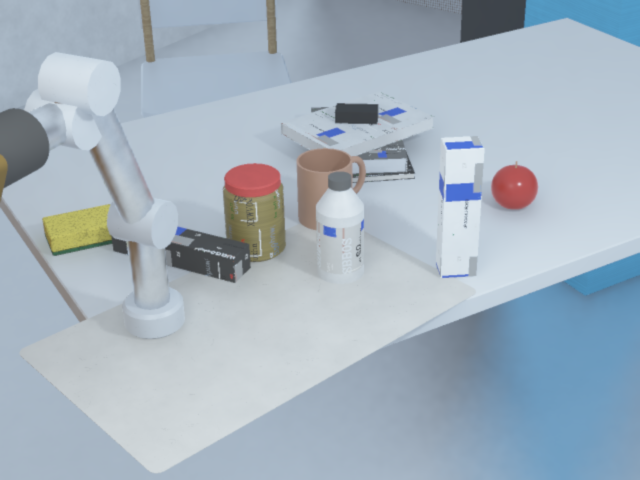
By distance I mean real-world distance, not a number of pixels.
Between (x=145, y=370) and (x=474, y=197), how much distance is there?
18.07 inches

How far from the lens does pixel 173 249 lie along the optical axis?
4.690 ft

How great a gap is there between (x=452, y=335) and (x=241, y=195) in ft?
5.007

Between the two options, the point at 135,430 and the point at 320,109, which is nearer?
the point at 135,430

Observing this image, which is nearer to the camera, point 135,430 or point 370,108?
point 135,430

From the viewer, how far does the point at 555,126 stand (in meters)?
1.815

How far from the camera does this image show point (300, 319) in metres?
1.333

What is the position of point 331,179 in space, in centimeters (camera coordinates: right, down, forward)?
(1.4, -7.6, 135.1)

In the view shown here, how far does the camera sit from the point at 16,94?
4.173m

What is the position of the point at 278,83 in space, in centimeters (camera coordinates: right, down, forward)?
(-12.2, -45.9, 314.6)

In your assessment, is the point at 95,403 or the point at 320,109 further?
the point at 320,109

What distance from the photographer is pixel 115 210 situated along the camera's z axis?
1241mm

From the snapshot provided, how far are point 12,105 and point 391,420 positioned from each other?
7.657ft

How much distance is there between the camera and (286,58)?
4604mm

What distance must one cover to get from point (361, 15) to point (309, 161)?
12.011 feet

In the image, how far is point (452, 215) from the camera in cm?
136.2

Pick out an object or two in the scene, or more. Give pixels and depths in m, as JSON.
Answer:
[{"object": "bottle", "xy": [340, 231], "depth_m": 1.362}, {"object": "jar", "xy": [255, 209], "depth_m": 1.405}]

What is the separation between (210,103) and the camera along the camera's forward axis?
6.329ft
